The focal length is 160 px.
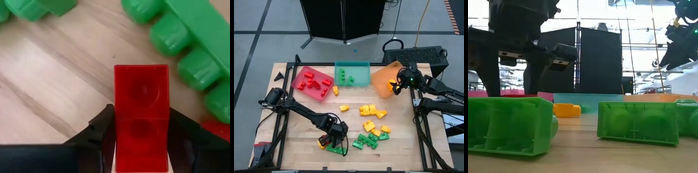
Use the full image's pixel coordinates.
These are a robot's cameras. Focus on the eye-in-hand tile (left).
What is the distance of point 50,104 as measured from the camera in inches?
5.23

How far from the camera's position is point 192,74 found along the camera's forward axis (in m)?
0.096

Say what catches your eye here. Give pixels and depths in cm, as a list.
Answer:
- red block (141, 110): 8.8 cm
- long green block (212, 57): 9.0 cm

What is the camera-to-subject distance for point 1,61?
136 mm

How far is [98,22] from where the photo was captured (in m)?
0.126

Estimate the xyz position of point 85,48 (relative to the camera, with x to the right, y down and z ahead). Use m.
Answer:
(-0.024, -0.030, 0.128)

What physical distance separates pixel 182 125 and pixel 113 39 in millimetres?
84

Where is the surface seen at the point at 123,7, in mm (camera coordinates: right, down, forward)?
(6, -56, 111)

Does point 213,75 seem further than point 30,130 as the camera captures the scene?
No

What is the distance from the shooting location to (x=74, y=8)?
5.05 inches

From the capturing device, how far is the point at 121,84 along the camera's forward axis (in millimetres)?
89

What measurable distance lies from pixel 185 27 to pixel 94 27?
0.070 metres

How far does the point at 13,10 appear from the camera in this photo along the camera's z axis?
11.3 centimetres

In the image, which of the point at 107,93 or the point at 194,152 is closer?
the point at 194,152

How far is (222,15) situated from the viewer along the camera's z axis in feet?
0.380

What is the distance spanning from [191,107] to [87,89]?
8.5 centimetres

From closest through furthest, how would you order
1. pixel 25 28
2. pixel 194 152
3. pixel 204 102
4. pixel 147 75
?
pixel 194 152
pixel 147 75
pixel 204 102
pixel 25 28

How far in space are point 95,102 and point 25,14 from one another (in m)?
0.080
